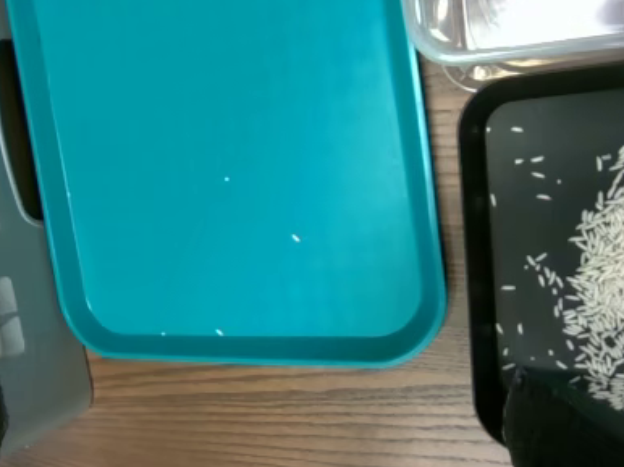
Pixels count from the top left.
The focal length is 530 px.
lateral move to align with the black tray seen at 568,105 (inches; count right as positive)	6.2
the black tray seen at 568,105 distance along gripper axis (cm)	18.9
